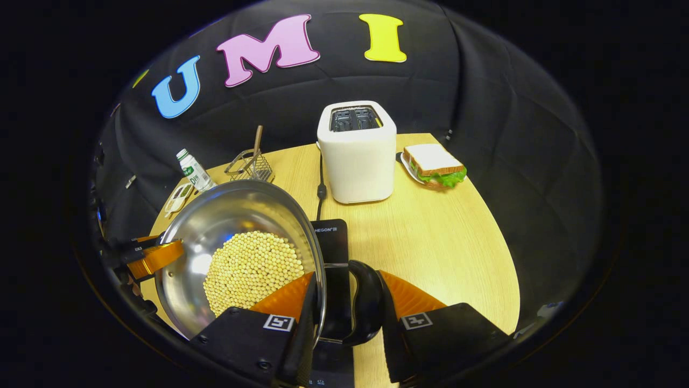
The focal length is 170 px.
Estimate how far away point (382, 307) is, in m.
0.082
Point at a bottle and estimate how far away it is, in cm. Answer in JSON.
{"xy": [197, 179], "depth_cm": 37.8}
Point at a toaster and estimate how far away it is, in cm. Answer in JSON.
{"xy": [347, 141], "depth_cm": 23.4}
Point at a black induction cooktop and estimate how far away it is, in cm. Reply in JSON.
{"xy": [338, 324], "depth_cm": 15.6}
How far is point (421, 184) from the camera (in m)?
0.361
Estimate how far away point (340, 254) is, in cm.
23.1
